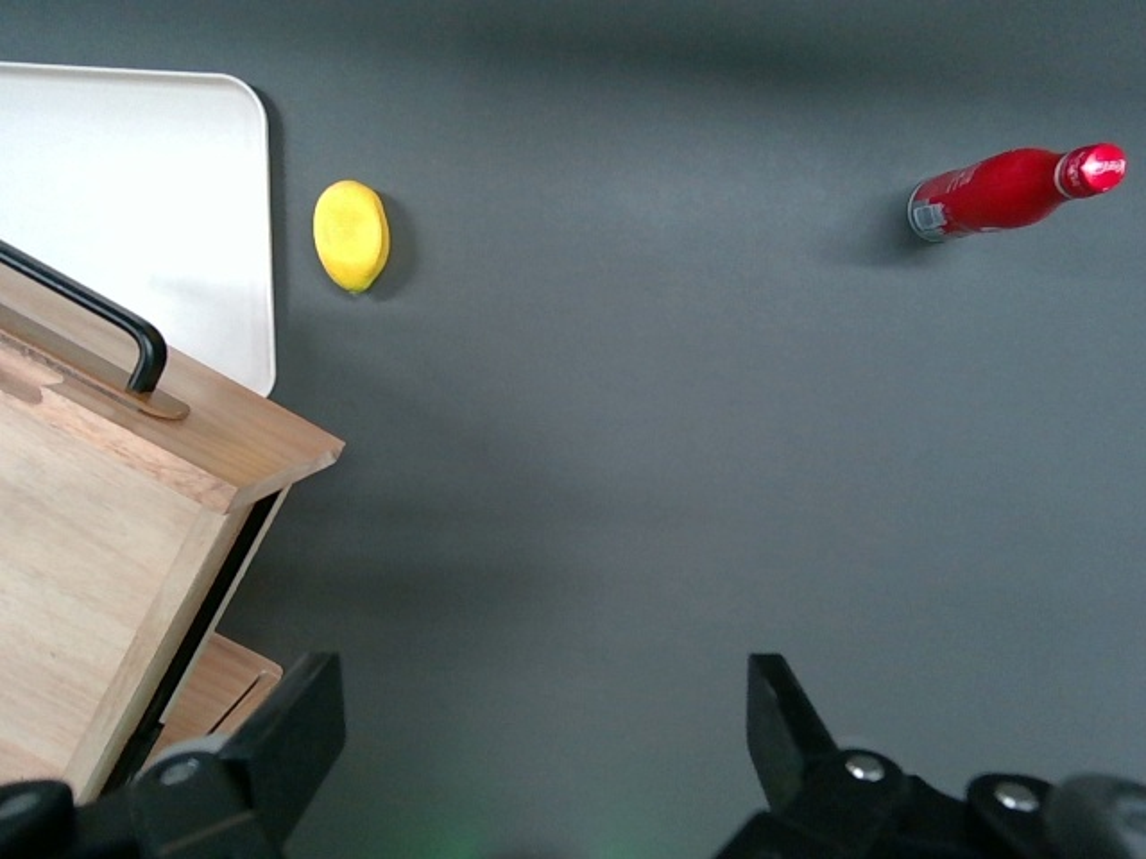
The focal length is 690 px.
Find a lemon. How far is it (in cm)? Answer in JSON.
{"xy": [351, 231], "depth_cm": 53.4}
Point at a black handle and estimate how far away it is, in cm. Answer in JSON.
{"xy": [153, 349], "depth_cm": 31.3}
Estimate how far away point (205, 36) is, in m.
0.539
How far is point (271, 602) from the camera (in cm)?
62.8
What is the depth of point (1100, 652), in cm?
65.2
